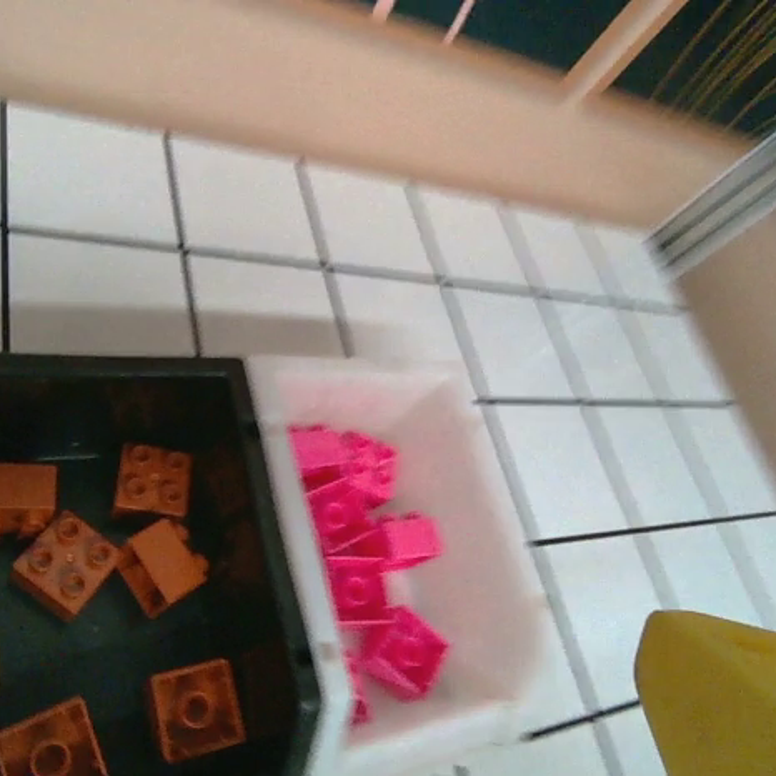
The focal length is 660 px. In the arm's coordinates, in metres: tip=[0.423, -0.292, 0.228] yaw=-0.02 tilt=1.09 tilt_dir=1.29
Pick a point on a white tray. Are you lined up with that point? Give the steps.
White tray: pixel (482, 533)
Spot straight below the gripper: (74, 750)
Error right in the picture ~ 0.164 m
Error up in the picture ~ 0.097 m
Picture right, in the arm's axes = (cos(yaw), sin(yaw)) = (cos(-0.02), sin(-0.02)) = (1.000, -0.020)
Picture up, in the arm's axes = (-sin(yaw), cos(yaw)) = (0.020, 1.000)
Move = error right * picture right + error up * picture up = 0.164 * (1.000, -0.020) + 0.097 * (0.020, 1.000) = (0.166, 0.094) m
Target = tip + move = (0.423, -0.292) + (0.166, 0.094) = (0.589, -0.198) m
Distance to move = sqrt(0.166**2 + 0.094**2) = 0.191 m
Lined up (within 0.02 m)? 0.191 >= 0.02, so no
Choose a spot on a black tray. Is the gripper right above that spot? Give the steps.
Black tray: pixel (80, 400)
Spot straight below the gripper: (74, 750)
Error right in the picture ~ -0.027 m
Error up in the picture ~ 0.120 m
Picture right, in the arm's axes = (cos(yaw), sin(yaw)) = (cos(-0.02), sin(-0.02)) = (1.000, -0.020)
Picture up, in the arm's axes = (-sin(yaw), cos(yaw)) = (0.020, 1.000)
Move = error right * picture right + error up * picture up = -0.027 * (1.000, -0.020) + 0.120 * (0.020, 1.000) = (-0.025, 0.121) m
Target = tip + move = (0.423, -0.292) + (-0.025, 0.121) = (0.398, -0.171) m
Distance to move = sqrt((-0.025)**2 + 0.121**2) = 0.124 m
Lined up (within 0.02 m)? 0.124 >= 0.02, so no
